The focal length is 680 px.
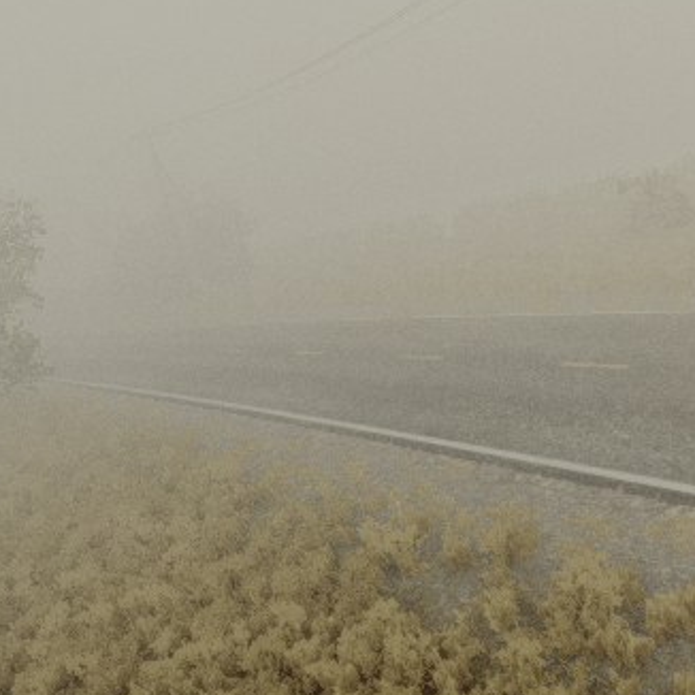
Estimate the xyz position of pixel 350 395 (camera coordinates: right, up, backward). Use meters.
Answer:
(0.01, -1.14, -17.53)

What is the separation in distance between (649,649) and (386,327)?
52.1ft

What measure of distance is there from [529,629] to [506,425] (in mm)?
5415

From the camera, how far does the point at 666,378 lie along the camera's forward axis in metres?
13.3

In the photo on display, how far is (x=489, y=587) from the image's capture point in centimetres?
886

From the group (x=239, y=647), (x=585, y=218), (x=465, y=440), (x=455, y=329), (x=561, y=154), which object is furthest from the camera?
(x=561, y=154)

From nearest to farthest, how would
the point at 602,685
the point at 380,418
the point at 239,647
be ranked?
the point at 602,685
the point at 239,647
the point at 380,418

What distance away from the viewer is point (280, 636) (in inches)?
371

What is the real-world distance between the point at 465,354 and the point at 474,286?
7.20 m

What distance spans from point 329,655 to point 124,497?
758cm

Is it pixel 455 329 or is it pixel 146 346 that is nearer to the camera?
pixel 455 329

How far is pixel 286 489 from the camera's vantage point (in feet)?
45.4

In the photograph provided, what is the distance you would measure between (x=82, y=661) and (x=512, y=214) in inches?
1195

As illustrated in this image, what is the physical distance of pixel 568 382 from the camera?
1442cm

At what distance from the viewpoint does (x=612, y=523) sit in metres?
10.1

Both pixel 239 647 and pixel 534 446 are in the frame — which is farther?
pixel 534 446

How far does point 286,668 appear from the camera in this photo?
9.34m

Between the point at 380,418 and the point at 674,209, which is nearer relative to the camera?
the point at 380,418

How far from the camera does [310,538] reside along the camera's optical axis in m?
11.5

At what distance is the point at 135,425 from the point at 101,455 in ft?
4.49

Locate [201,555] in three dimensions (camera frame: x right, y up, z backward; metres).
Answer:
(-2.60, -3.58, -12.16)
